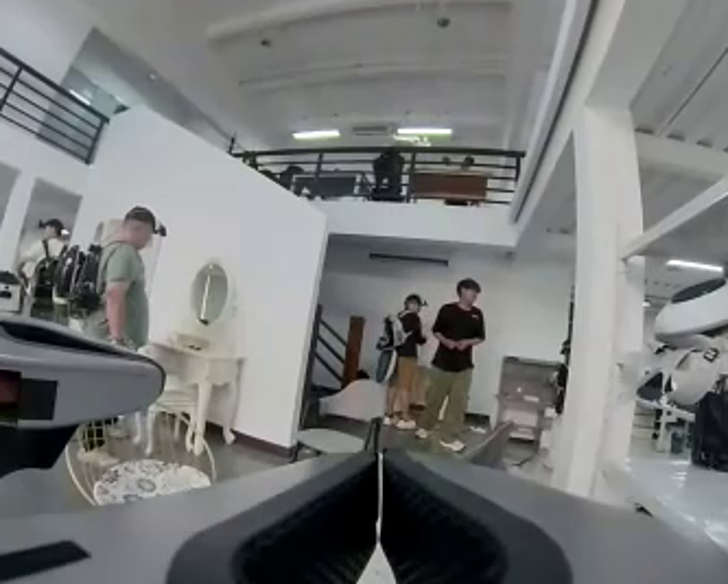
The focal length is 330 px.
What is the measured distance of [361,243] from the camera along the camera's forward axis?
16.380ft

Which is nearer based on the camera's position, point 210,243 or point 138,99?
point 210,243

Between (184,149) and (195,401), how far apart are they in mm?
2651

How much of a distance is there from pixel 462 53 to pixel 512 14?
1290mm

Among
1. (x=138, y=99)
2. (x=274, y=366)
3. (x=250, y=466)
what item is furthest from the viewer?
(x=138, y=99)

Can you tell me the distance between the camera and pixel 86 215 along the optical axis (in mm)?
3538

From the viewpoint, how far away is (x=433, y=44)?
463.6 cm

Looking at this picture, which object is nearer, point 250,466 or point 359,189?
point 250,466

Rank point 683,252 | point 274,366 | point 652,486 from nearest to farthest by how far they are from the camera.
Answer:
point 652,486, point 683,252, point 274,366

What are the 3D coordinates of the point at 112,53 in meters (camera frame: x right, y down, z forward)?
(-4.122, -3.814, 3.909)

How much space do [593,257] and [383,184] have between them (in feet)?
11.82

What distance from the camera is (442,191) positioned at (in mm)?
4212

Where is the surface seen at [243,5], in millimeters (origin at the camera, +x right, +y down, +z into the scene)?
(-2067, -4747, 4297)

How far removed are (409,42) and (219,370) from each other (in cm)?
558.7

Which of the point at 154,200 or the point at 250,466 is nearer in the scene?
the point at 250,466

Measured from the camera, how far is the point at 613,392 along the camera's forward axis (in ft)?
3.54

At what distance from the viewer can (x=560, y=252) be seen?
3753 mm

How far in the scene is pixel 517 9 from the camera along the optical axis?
132.03 inches

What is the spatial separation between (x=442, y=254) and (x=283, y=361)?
2.94m

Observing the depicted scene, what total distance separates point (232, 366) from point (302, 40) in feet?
18.05

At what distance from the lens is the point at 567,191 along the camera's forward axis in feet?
7.12

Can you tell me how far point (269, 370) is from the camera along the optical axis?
2620 millimetres

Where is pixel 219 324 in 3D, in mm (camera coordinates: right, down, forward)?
(-1265, 288, 2768)
